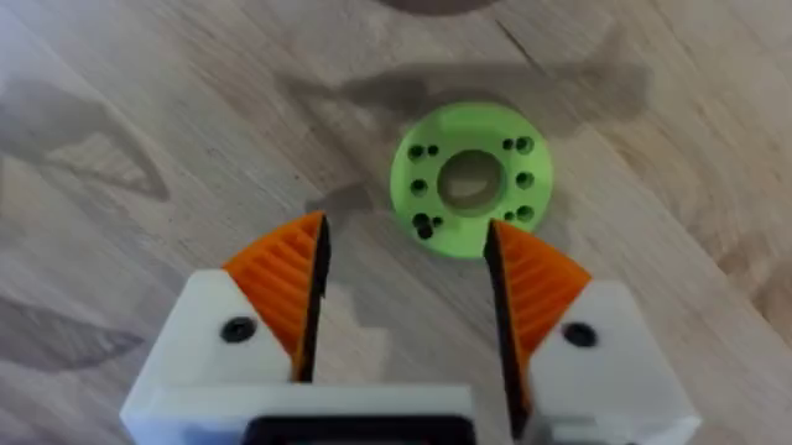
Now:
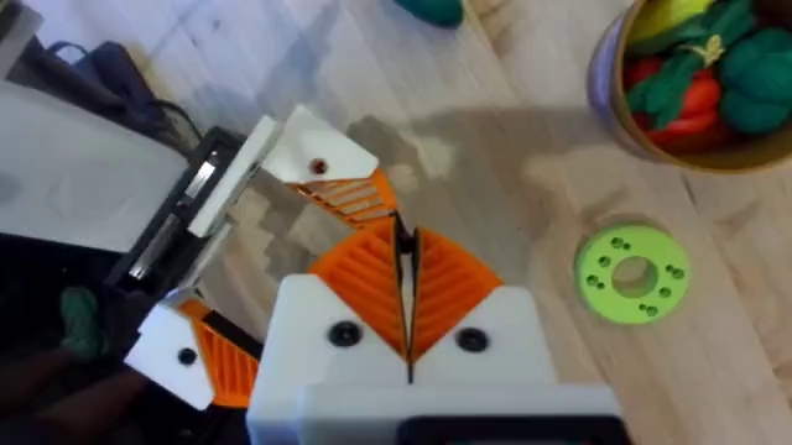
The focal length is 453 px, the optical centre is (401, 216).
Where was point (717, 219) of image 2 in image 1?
[569, 72]
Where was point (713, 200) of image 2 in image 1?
[554, 46]
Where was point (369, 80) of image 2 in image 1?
out of view
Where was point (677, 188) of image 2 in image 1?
[496, 43]
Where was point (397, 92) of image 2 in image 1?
[34, 26]
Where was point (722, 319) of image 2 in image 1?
[625, 216]
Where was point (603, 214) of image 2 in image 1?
[406, 117]
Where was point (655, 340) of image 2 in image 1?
hidden
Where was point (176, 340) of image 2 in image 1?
out of view
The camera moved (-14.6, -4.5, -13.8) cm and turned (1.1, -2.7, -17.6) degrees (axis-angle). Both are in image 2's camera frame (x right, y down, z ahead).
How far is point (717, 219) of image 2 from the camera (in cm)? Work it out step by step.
In image 1: (569, 72)
Lens distortion: small
Corrected for the turn = (569, 72) rotated by (-1.1, 2.7, 17.6) degrees = (628, 140)
Disparity in x = 628 − 717 = -89 px
Pixels from centre = 628 − 401 = 227 px
Depth = (focal length × move right − pixels from centre × move ahead) ÷ disparity = (453 × (-14.6) − 227 × (-13.8)) ÷ (-89) = (-6613.8 − (-3132.6)) ÷ (-89) = -3481.2 ÷ (-89) = 39.1 cm
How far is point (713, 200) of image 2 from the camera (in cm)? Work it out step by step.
In image 1: (554, 46)
Lens distortion: small
Corrected for the turn = (554, 46) rotated by (-1.1, 2.7, 17.6) degrees = (621, 111)
Disparity in x = 621 − 713 = -92 px
Pixels from centre = 621 − 401 = 220 px
Depth = (focal length × move right − pixels from centre × move ahead) ÷ disparity = (453 × (-14.6) − 220 × (-13.8)) ÷ (-92) = (-6613.8 − (-3036)) ÷ (-92) = -3577.8 ÷ (-92) = 38.9 cm
